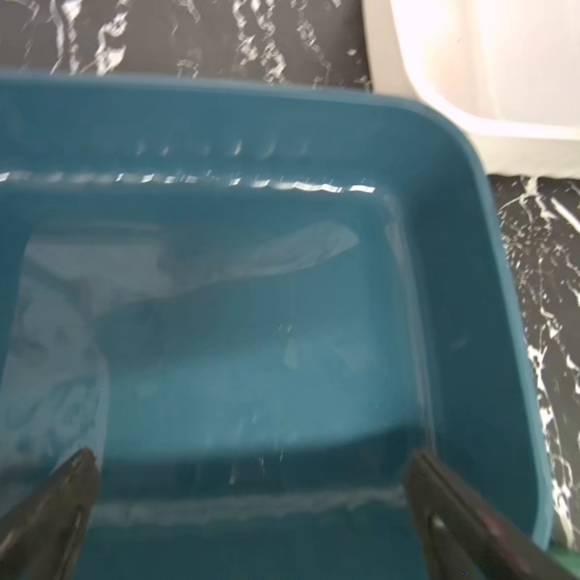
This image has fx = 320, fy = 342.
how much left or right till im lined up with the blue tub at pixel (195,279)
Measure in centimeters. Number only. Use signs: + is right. -4.1
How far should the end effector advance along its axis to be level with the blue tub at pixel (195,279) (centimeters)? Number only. 13.7
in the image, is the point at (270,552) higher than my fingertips no
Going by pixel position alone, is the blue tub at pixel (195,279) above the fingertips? yes
